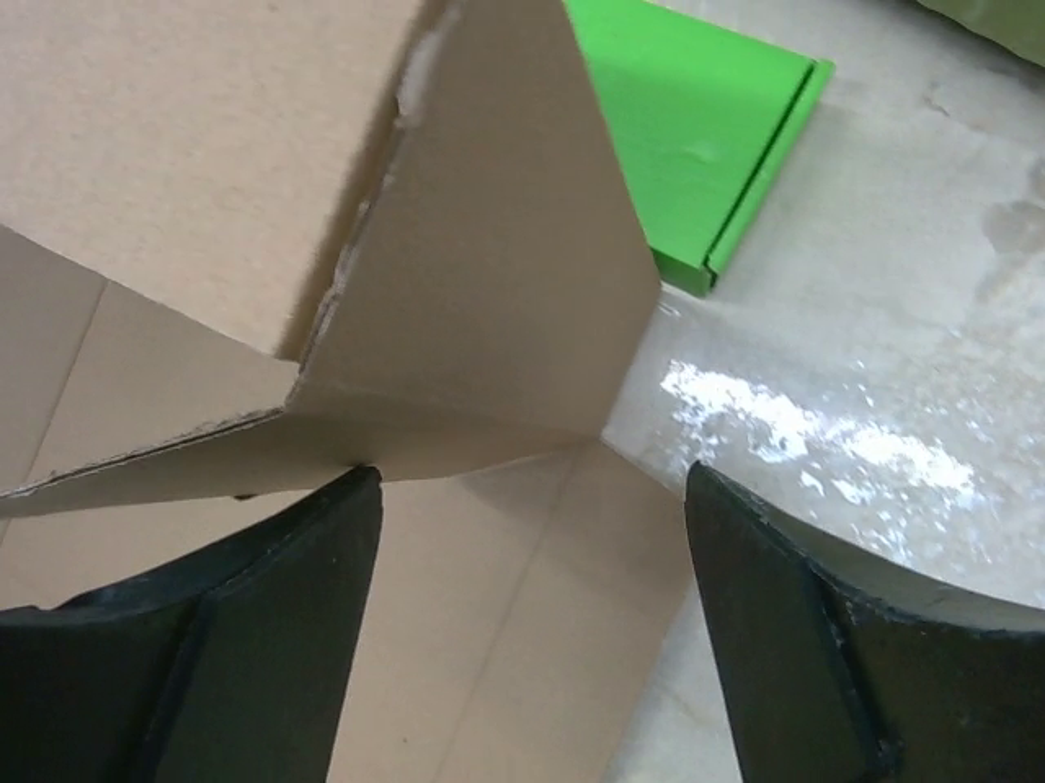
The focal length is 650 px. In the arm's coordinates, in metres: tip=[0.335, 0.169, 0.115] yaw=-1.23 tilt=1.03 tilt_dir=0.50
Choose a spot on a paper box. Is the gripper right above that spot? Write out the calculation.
Paper box: pixel (368, 188)
Spot straight below the gripper: (601, 482)
Gap right in the image ≈ 0.005 m (as if seen from straight overhead; perspective puts the point's pixel left of the landing spot)
Gap up in the image ≈ 0.032 m
Image right, in the arm's axes = (cos(yaw), sin(yaw)) = (cos(-1.23), sin(-1.23)) = (0.334, -0.942)
Image up, in the arm's axes = (-sin(yaw), cos(yaw)) = (0.942, 0.334)
Move = gap right × image right + gap up × image up = 0.005 × (0.334, -0.942) + 0.032 × (0.942, 0.334) = (0.032, 0.006) m
New position = tip + move = (0.335, 0.169) + (0.032, 0.006) = (0.367, 0.175) m
Distance to move = √(0.032² + 0.006²) = 0.033 m
Lined up (within 0.02 m)? 0.033 ≥ 0.02, so no
